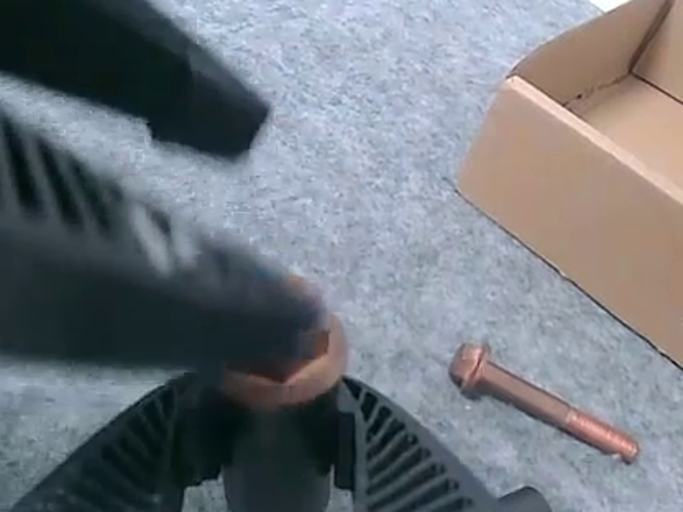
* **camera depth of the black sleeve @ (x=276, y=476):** 121 millimeters
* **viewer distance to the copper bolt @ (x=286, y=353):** 107 millimeters
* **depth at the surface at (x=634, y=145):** 415 millimeters
